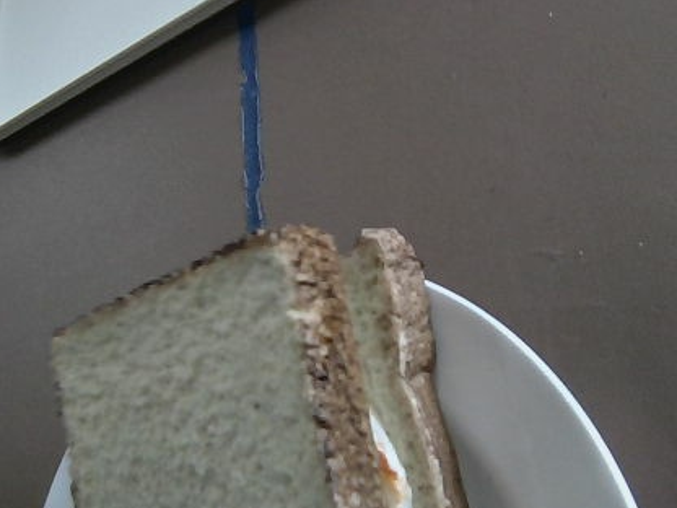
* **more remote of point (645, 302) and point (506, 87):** Point (506, 87)
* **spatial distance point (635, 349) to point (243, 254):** 0.11 m
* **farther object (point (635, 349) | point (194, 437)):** Point (635, 349)
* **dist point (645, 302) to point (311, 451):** 0.11 m
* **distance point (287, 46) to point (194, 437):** 0.20 m
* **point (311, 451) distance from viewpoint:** 0.16 m
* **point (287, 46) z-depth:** 0.32 m
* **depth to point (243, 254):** 0.17 m
